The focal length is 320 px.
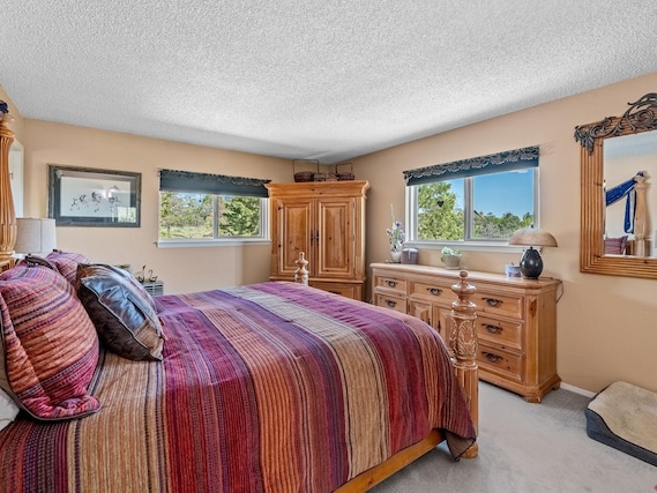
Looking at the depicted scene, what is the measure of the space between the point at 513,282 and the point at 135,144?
4.06 m

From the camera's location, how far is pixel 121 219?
139 inches

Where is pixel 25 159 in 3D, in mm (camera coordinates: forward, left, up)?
(3085, 2939, 841)

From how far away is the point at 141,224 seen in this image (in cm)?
366

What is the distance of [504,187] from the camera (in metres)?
3.18

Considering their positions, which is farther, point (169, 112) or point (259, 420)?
point (169, 112)

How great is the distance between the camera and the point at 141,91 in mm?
2509

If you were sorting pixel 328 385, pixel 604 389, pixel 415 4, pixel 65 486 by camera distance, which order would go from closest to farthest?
pixel 65 486, pixel 328 385, pixel 415 4, pixel 604 389

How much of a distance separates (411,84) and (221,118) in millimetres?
1776

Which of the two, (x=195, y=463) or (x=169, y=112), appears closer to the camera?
(x=195, y=463)

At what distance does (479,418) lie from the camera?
2261 millimetres

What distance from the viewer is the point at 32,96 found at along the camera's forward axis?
103 inches

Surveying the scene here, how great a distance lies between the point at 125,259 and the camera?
358 centimetres

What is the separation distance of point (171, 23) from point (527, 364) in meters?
3.27

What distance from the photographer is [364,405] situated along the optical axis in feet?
4.59

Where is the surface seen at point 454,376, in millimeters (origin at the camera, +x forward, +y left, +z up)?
(1722, -679, -704)

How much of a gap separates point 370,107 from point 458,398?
7.77ft

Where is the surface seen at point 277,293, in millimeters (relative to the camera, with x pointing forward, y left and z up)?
(2516, 400, -374)

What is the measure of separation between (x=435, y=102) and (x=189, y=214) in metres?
3.11

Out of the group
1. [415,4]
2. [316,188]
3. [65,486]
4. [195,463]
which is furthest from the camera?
[316,188]

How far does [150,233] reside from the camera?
3.72m

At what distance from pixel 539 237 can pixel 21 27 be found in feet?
11.9
